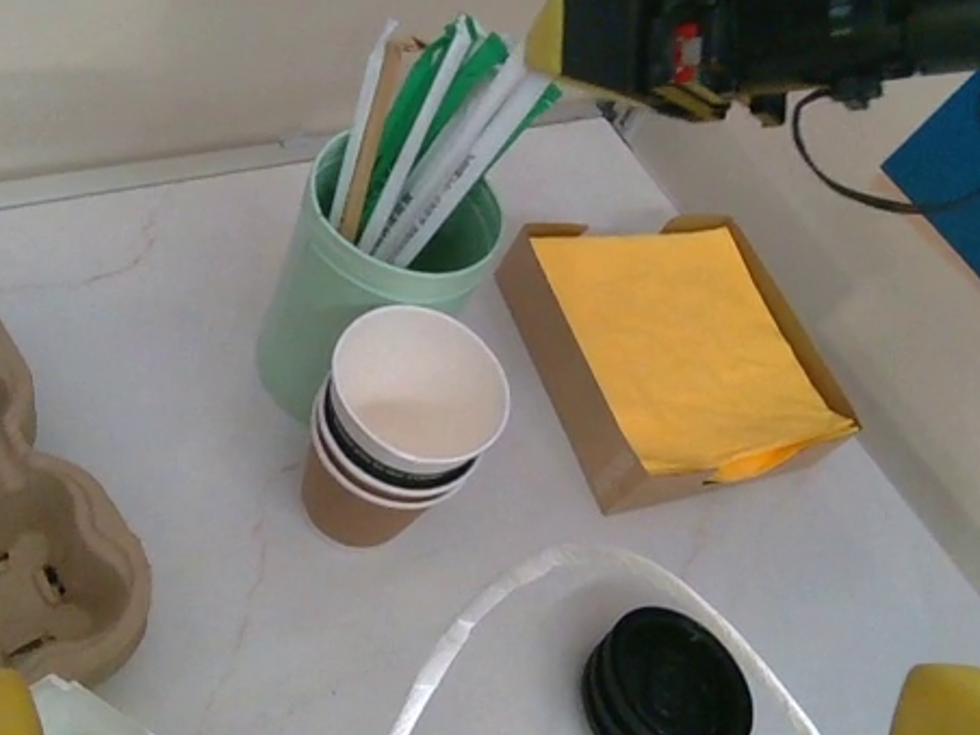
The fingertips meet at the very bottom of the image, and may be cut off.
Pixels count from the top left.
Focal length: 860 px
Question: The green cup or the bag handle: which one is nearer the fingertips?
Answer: The green cup.

